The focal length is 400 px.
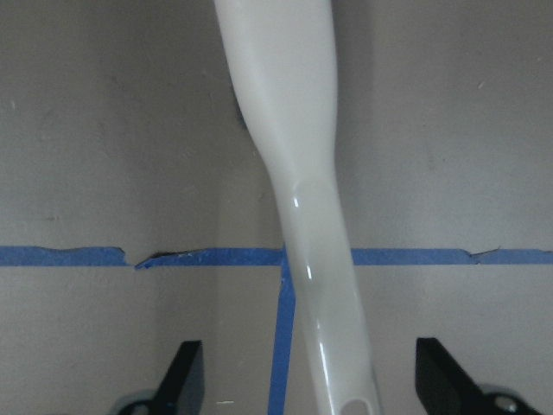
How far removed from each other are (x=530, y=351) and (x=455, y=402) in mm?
194

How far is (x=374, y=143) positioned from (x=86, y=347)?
0.180 metres

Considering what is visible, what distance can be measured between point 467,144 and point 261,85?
0.435 ft

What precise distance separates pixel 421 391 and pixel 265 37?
13.5 cm

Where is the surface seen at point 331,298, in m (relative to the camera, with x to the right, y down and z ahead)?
(0.018, 0.034, 0.143)

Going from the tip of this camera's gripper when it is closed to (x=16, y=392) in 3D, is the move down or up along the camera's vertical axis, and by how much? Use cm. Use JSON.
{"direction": "down", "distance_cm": 3.6}

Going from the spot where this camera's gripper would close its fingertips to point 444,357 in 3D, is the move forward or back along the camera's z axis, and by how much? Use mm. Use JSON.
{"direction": "back", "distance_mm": 29}

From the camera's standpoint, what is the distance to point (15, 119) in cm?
16.9

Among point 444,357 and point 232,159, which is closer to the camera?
point 444,357

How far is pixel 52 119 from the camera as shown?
172 mm

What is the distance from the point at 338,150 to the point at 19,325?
17.9cm

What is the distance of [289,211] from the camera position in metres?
0.145

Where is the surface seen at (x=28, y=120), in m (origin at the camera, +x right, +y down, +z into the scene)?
(-0.108, -0.036, 0.170)

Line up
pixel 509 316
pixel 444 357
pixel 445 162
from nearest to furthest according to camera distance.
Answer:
1. pixel 444 357
2. pixel 445 162
3. pixel 509 316

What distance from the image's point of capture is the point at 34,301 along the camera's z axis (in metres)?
0.192

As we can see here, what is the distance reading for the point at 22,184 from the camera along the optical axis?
0.177 metres

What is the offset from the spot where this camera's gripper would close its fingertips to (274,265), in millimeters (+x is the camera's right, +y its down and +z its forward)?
(-15, -28, 52)

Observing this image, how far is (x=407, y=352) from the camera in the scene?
0.244m

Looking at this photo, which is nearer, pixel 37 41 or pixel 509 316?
pixel 37 41

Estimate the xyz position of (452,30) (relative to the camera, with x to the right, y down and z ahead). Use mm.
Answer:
(84, -85, 195)

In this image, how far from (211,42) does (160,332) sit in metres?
0.146

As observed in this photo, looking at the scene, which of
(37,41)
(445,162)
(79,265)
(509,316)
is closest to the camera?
(37,41)

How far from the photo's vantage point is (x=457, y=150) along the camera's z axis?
21.4 centimetres

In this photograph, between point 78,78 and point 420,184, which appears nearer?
point 78,78

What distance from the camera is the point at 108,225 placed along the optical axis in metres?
0.189

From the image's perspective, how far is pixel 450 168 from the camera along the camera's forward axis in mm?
216

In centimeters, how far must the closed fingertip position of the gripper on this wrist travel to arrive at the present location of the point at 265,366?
7.9
